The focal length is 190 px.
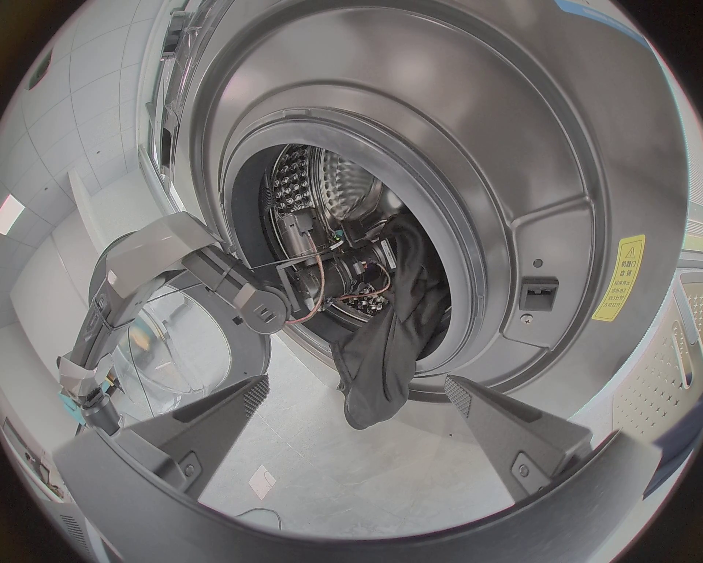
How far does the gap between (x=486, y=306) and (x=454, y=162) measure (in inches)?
3.53

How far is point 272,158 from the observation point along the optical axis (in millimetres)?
188

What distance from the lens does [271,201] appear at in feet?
0.801

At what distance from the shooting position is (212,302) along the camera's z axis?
29.2 cm

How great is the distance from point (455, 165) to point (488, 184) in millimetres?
18

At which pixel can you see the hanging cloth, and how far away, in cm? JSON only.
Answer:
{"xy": [387, 345], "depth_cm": 23.9}

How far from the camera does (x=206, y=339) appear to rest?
307mm

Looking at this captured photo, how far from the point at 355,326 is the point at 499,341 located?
0.815 feet

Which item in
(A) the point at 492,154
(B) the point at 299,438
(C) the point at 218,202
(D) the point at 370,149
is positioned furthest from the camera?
(B) the point at 299,438

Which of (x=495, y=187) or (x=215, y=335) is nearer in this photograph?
(x=495, y=187)

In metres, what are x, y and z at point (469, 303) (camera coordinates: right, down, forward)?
(0.077, 0.015, 0.112)

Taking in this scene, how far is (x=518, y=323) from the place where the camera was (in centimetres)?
10.0

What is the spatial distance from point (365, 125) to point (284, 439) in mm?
755

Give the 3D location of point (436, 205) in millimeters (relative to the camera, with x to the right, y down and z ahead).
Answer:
(43, -37, 87)

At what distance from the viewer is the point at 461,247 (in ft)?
0.308

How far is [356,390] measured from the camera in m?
0.250

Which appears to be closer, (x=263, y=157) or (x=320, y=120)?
(x=320, y=120)

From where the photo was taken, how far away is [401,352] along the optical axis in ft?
0.725
